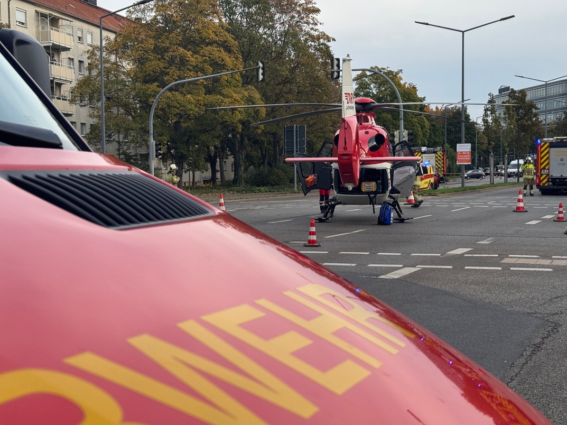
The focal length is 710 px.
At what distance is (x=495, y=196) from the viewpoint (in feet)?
121

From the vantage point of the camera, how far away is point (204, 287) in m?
1.10

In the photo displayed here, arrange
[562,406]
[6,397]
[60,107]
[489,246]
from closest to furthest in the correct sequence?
[6,397], [562,406], [489,246], [60,107]

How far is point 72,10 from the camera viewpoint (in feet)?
215

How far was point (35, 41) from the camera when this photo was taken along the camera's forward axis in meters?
2.37

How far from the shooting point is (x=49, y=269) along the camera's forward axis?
0.95 meters

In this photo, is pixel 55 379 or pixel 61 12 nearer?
pixel 55 379

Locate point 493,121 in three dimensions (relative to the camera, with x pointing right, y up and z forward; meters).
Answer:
(18.65, 8.06, 63.09)

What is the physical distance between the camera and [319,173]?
19.3 meters

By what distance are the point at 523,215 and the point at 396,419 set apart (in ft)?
69.9

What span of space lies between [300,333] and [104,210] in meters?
0.39

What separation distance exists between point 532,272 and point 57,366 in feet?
30.7

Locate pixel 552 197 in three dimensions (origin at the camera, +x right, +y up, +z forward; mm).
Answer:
(13451, 725, 35374)

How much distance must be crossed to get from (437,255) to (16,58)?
33.0ft

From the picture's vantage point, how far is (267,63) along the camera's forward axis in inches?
2011

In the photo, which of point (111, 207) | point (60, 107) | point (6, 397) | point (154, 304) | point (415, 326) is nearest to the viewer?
point (6, 397)

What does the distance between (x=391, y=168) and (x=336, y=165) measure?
4.58 feet

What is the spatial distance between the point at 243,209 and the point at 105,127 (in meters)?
20.7

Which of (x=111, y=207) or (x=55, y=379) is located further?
(x=111, y=207)

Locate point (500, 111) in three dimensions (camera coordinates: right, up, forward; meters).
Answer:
(21.26, 9.91, 69.43)

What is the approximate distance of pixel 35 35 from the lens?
6074cm

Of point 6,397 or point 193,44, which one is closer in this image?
point 6,397

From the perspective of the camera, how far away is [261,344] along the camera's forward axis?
3.33 ft
